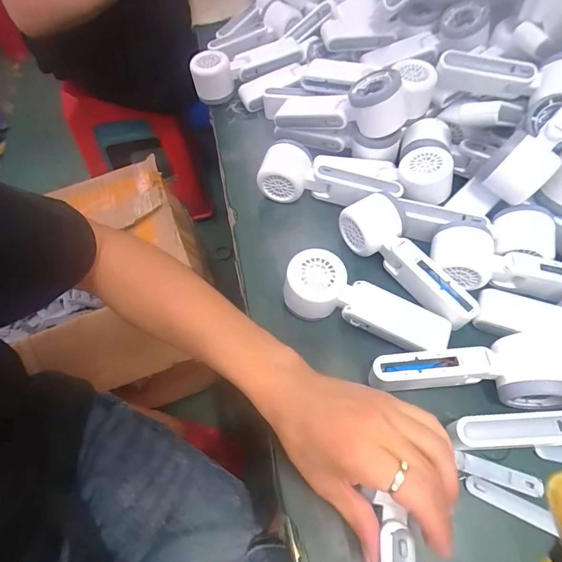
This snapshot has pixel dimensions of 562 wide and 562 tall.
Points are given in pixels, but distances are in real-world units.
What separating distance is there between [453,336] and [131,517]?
38.7 centimetres

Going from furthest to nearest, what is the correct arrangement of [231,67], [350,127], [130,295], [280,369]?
[231,67] > [350,127] > [130,295] > [280,369]

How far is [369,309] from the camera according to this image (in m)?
0.36

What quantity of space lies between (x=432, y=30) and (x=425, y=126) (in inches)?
6.02

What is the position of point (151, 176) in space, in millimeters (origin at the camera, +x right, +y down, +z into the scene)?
(-260, -210, 745)

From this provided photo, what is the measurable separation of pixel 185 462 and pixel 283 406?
0.24 metres

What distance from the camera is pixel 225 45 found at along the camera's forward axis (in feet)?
1.85

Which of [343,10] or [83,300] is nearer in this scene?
[343,10]

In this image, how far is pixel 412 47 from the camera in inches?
20.04

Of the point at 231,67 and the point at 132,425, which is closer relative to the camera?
the point at 132,425

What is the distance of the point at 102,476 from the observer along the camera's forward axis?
0.39 meters

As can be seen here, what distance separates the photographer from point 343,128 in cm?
45.7

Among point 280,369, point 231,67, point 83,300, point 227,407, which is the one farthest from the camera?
point 227,407

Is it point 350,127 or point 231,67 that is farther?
point 231,67

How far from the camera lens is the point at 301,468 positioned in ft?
0.89

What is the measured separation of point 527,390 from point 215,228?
1123mm

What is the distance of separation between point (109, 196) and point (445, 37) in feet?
2.20

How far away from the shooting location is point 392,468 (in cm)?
23.3

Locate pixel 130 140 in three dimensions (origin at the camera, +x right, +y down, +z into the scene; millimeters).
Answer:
(-399, -371, 981)

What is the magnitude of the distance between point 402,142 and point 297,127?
0.440 ft

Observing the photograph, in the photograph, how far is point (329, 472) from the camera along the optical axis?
255 millimetres

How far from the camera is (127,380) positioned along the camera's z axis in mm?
667

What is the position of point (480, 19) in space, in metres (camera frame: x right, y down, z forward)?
(0.250, -0.327, 0.464)
